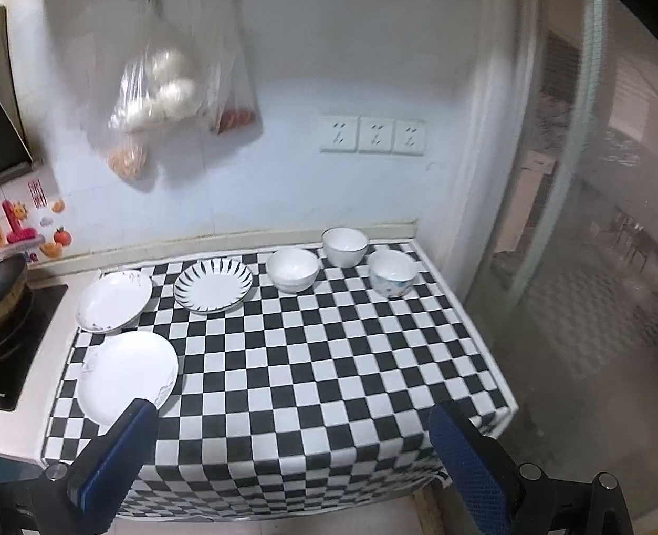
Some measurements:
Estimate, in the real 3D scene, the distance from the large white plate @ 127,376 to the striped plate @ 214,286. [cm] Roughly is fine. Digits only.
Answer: 31
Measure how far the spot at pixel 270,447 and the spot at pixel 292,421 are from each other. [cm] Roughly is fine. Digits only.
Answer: 6
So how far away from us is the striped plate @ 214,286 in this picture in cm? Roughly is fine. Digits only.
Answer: 75
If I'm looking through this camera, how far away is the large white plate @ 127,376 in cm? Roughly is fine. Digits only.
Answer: 52
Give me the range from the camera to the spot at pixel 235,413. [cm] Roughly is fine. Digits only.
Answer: 50
